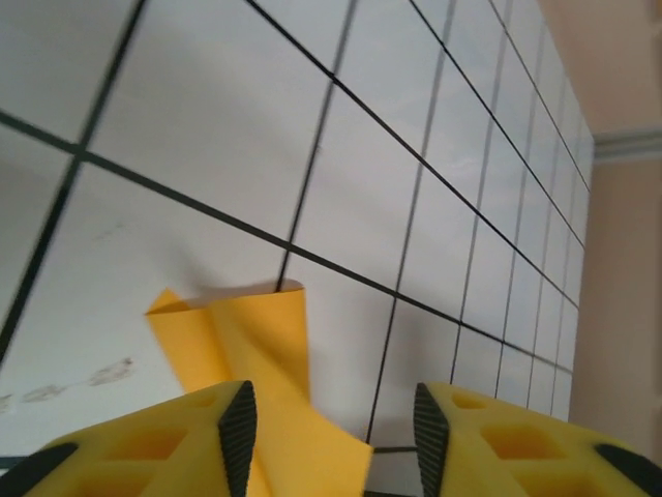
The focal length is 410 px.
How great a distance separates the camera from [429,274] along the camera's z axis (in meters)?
0.306

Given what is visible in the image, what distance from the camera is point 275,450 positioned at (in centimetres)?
19.5

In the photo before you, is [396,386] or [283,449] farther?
[396,386]

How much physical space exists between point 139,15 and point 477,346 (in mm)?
347

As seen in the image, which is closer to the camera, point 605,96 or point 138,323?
point 138,323

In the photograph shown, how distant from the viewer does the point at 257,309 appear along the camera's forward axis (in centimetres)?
19.1

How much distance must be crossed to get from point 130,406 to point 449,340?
24.8 centimetres

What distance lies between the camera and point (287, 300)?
0.204 meters

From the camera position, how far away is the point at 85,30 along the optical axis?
14.0cm

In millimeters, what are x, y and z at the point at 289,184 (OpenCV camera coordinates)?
(-20, -33, 206)

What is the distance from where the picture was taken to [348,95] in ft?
0.781

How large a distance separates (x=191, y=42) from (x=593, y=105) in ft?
2.338

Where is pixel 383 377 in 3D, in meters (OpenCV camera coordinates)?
(0.035, 0.082, 0.266)

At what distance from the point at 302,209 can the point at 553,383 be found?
50.2cm

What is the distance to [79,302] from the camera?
5.47 inches

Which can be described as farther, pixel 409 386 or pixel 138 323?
pixel 409 386

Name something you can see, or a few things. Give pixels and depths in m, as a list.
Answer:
- paper (248, 342): 0.187 m

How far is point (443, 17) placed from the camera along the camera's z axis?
31.8 centimetres
